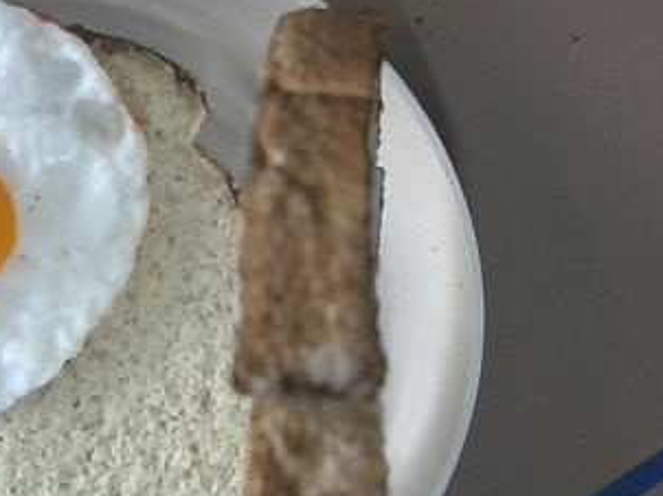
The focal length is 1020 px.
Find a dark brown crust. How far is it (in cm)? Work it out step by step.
Position in the image: (312, 312)
Edges: (233, 370), (385, 368)
Size in pixels = √((385 − 233)² + (370 − 368)²) = 152 px
Real size ≈ 1.6 cm
Distance = focal length × real size / size in pixels = 1020 × 1.6 / 152 = 10.7 cm
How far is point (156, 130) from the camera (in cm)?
21.5
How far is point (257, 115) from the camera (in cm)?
12.5
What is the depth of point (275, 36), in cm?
13.1
